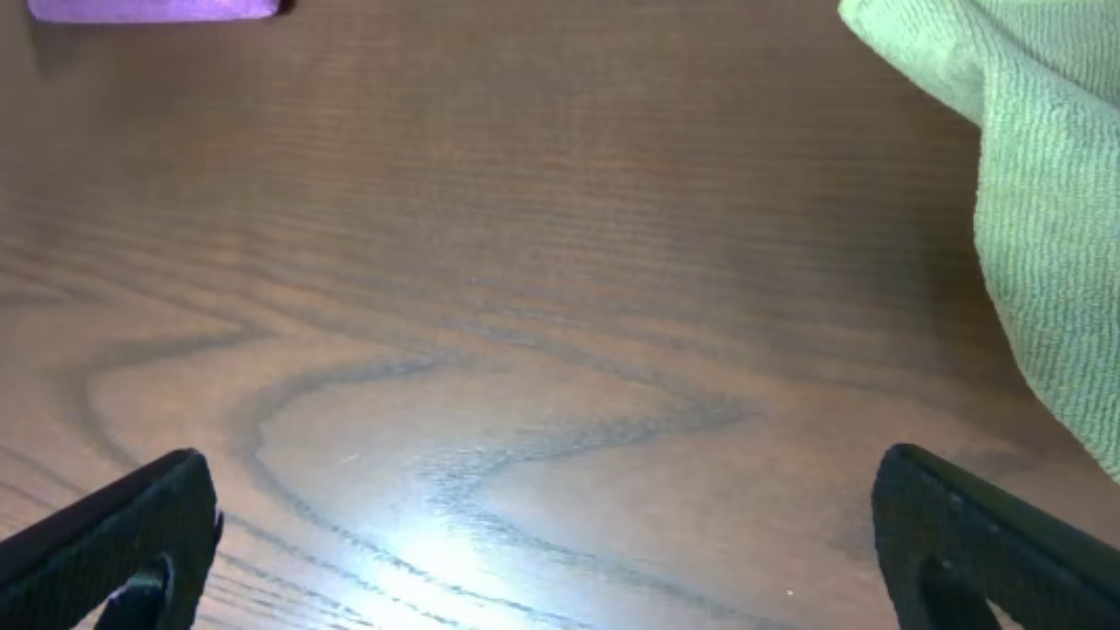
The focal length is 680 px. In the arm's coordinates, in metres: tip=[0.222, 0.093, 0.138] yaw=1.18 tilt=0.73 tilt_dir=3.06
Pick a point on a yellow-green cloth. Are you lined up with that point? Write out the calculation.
Yellow-green cloth: pixel (1045, 30)
Where the gripper would land if lowered straight down: (651, 461)
Gap right in the picture: about 0.136 m
Gap up in the picture: about 0.137 m
Picture right, in the arm's axes = (cos(yaw), sin(yaw)) = (cos(1.18), sin(1.18)) = (0.381, 0.925)
Picture up, in the arm's axes = (-sin(yaw), cos(yaw)) = (-0.925, 0.381)
Move = gap right * picture right + gap up * picture up = 0.136 * (0.381, 0.925) + 0.137 * (-0.925, 0.381) = (-0.075, 0.178) m
Goal = tip + move = (0.222, 0.093) + (-0.075, 0.178) = (0.147, 0.271) m
Distance to move = sqrt((-0.075)^2 + 0.178^2) = 0.193 m
Lined up (within 0.02 m)? 0.193 >= 0.02, so no
